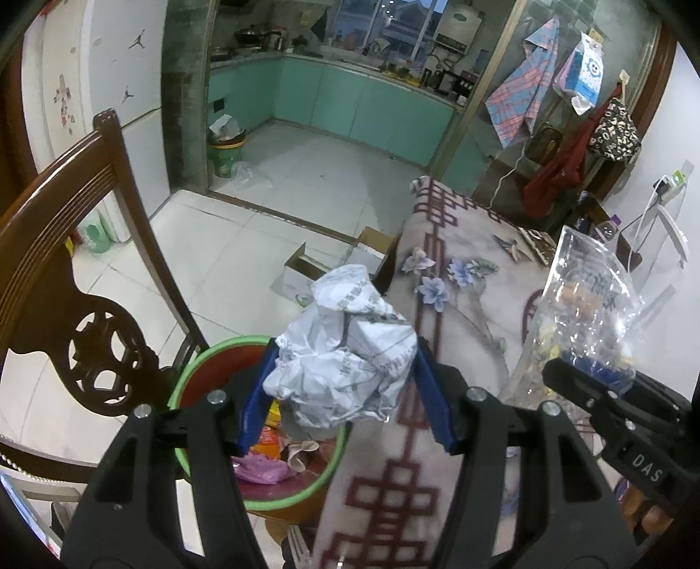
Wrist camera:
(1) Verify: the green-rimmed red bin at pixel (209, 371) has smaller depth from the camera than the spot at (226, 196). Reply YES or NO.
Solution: YES
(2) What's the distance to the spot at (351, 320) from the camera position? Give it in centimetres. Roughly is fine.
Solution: 10 centimetres
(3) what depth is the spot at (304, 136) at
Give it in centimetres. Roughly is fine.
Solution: 229 centimetres
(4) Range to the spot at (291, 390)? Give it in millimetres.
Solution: 85 millimetres
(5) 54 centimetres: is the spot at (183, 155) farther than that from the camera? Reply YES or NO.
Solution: YES
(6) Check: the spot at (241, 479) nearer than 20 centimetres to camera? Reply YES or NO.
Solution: NO
